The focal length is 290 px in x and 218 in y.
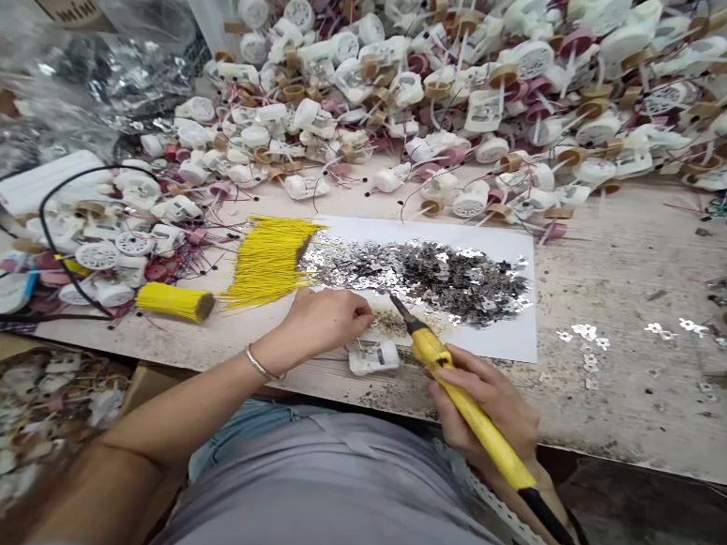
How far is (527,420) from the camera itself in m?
0.221

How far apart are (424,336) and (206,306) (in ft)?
0.835

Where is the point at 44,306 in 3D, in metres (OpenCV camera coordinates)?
(-0.428, 0.061, 0.337)

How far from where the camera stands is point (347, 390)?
0.319 m

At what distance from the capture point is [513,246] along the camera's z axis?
39.4 cm

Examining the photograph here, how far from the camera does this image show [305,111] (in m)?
0.352

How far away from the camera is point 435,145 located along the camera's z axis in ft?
1.302

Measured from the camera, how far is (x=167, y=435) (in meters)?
0.209

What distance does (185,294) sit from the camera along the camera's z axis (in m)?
0.313

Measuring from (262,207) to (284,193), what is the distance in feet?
0.139

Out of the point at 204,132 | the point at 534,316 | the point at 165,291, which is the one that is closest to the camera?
the point at 165,291

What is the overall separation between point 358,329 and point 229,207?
302 mm

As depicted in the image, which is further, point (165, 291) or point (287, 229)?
point (287, 229)

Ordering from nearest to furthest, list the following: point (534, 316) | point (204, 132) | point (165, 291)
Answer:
1. point (165, 291)
2. point (534, 316)
3. point (204, 132)

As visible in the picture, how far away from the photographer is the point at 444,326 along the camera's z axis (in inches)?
13.87

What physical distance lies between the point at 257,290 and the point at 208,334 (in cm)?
9.4

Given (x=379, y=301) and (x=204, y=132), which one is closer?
(x=379, y=301)

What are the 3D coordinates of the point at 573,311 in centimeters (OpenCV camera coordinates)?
(23.5, 5.9, 36.6)

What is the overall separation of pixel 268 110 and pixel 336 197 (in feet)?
0.557

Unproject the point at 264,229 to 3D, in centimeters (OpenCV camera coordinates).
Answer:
(-13.7, -7.9, 39.0)

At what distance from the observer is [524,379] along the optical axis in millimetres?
332

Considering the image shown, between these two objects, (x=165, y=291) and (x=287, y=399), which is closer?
(x=165, y=291)

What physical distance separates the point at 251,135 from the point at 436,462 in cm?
57.1
